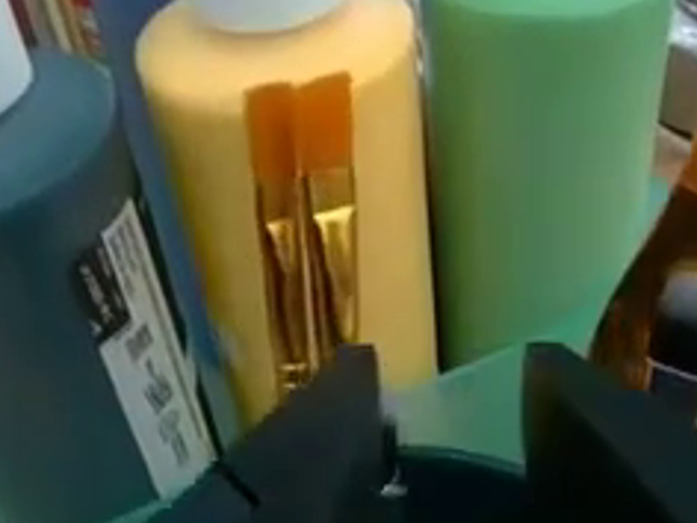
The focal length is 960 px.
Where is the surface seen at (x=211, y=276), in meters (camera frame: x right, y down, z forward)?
(-0.025, 0.003, 0.180)

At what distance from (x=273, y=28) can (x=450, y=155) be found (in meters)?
0.049

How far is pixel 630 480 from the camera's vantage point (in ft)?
0.239

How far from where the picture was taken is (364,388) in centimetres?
9.2

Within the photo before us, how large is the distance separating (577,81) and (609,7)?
1.4 centimetres

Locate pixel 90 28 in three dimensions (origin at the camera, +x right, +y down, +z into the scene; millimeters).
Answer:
(-73, -67, 274)

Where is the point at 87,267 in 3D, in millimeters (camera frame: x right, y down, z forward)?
(-42, 1, 157)

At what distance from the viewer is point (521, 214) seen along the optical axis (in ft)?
0.613

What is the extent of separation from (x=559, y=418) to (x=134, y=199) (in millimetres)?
96

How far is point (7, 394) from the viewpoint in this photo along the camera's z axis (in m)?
0.169

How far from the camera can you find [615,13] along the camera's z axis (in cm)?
16.4

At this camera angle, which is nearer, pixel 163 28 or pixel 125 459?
pixel 163 28

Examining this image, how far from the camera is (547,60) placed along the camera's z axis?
0.167 meters

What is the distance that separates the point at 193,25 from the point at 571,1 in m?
0.065

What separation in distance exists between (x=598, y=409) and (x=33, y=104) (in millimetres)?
104

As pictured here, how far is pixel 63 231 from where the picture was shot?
0.151 meters

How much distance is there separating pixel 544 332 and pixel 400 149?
2.57 inches

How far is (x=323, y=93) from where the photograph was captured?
0.448 feet

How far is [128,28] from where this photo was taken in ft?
0.681

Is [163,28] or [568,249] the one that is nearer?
[163,28]
